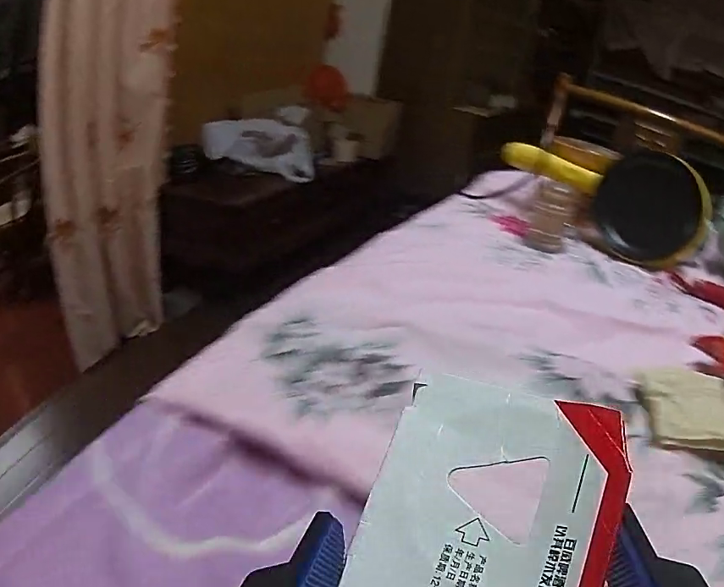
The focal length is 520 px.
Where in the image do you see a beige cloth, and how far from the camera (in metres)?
(710, 408), 0.293 metres

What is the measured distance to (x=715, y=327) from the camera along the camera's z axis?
1.491ft

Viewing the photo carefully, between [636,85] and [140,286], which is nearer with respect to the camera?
[140,286]

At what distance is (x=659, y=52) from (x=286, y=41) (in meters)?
3.929

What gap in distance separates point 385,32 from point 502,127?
2.551ft

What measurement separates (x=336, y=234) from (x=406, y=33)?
1041 millimetres

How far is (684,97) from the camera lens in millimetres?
4193

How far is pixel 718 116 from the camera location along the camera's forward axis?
407.2 centimetres

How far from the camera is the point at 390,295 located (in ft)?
1.329

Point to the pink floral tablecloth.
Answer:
(389, 319)

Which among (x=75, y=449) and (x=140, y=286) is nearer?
(x=75, y=449)

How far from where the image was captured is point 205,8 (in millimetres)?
1684

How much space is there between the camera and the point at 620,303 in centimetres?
46.6

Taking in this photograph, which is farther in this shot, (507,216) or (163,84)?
(163,84)

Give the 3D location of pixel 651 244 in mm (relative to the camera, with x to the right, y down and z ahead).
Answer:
(350, -72, 571)

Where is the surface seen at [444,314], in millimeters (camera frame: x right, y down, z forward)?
(63, 15, 391)

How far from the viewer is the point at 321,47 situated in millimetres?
2421

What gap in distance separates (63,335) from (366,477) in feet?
7.001

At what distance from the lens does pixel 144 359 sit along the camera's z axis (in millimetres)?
1724
